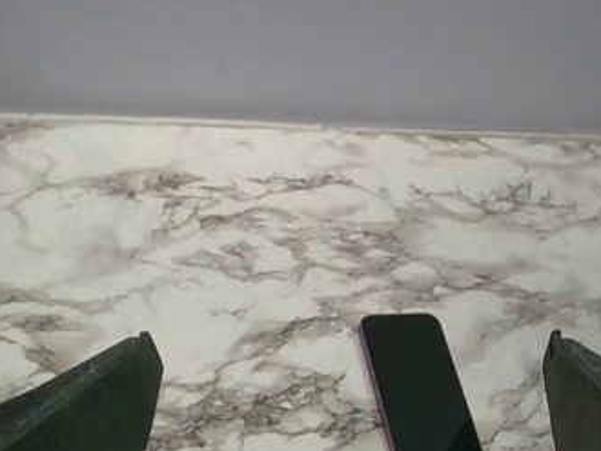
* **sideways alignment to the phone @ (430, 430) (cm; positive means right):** +4.4
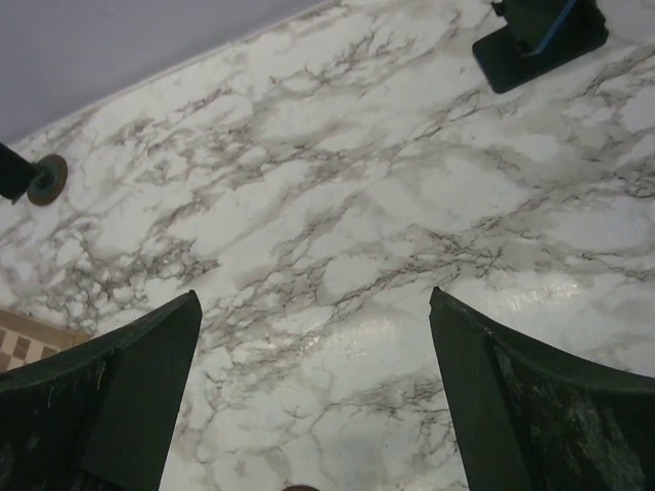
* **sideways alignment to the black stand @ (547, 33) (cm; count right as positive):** +19.8
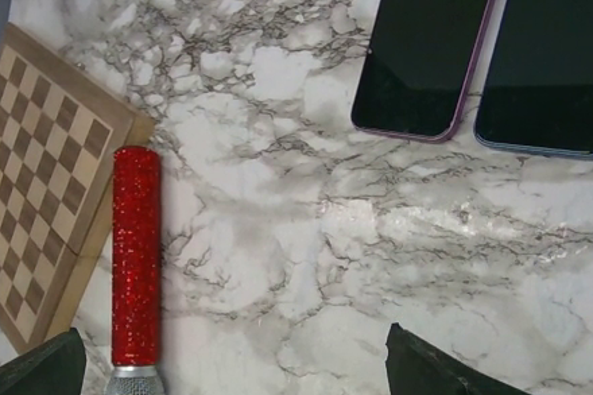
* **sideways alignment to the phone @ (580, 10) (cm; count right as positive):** +17.4
